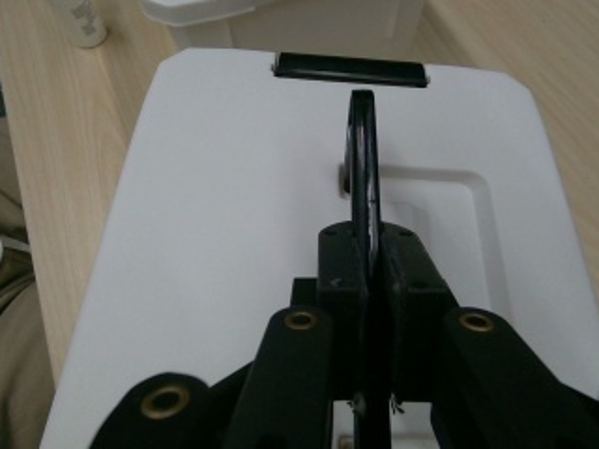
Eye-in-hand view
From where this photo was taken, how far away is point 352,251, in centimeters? 8.8 centimeters.
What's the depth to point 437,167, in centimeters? 15.0 centimeters.
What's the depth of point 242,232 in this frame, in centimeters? 13.5 centimeters.
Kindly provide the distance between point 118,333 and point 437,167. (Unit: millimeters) 118 millimeters.
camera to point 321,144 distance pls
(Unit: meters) 0.160 meters.
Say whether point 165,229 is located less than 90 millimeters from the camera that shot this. No.
